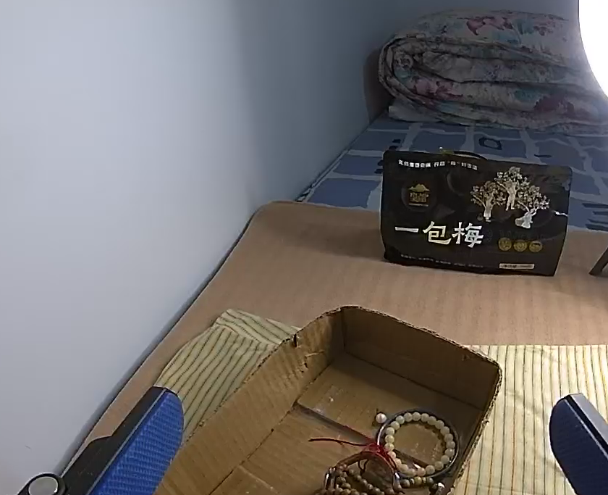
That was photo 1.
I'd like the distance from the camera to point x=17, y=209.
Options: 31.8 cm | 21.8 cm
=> 31.8 cm
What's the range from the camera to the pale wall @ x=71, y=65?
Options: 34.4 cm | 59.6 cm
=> 34.4 cm
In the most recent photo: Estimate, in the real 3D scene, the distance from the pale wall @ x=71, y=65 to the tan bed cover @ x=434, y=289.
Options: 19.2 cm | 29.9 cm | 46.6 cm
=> 46.6 cm
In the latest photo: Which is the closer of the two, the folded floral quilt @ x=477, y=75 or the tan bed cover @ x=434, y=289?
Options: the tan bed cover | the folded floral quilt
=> the tan bed cover
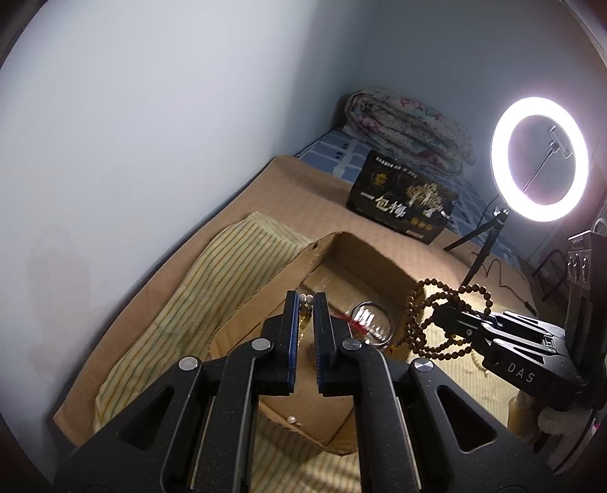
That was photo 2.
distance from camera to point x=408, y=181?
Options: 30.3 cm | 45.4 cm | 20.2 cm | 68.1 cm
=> 45.4 cm
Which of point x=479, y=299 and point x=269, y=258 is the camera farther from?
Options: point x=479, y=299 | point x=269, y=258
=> point x=479, y=299
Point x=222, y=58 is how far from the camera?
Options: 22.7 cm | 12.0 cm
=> 22.7 cm
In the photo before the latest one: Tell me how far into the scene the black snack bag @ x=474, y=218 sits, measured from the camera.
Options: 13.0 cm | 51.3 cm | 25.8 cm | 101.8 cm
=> 51.3 cm
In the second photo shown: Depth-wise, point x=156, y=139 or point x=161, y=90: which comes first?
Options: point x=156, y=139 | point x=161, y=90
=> point x=161, y=90
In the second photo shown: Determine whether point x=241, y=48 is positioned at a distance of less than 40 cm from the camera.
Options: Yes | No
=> Yes
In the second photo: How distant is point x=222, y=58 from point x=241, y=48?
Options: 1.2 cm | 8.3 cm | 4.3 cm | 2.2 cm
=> 4.3 cm
